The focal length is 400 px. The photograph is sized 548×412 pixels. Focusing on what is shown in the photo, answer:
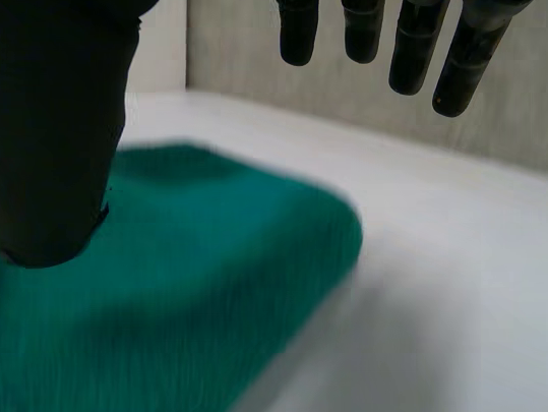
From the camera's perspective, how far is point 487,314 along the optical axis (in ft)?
0.75

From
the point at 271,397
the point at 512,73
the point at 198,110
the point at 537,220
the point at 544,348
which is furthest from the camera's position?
the point at 198,110

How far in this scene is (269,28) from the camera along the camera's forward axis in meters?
0.73

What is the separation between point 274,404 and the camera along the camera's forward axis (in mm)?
163

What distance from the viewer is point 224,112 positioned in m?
0.69

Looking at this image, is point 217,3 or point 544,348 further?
point 217,3

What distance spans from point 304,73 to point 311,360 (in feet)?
2.01

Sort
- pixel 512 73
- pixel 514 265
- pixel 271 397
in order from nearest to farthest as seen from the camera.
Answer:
pixel 271 397 < pixel 514 265 < pixel 512 73

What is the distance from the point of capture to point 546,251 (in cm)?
31.1

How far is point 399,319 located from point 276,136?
1.263 ft

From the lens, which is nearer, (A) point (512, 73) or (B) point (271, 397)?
(B) point (271, 397)

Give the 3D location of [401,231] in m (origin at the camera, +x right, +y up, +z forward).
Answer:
(0.102, -0.020, 0.319)

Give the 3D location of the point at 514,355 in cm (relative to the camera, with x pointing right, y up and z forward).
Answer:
(12.2, -7.6, 20.0)

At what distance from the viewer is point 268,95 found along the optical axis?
771 millimetres

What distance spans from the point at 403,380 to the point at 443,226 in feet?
0.62

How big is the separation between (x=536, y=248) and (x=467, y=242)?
0.194 ft

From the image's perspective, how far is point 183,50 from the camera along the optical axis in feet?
2.75

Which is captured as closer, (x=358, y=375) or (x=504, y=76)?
(x=358, y=375)

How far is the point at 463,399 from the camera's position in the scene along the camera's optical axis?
0.562ft

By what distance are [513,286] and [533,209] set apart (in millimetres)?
183

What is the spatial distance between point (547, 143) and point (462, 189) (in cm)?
19.4

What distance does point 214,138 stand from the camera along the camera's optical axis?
1.711 feet

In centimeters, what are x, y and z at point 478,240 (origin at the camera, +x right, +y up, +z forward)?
(16.4, -2.8, 31.8)
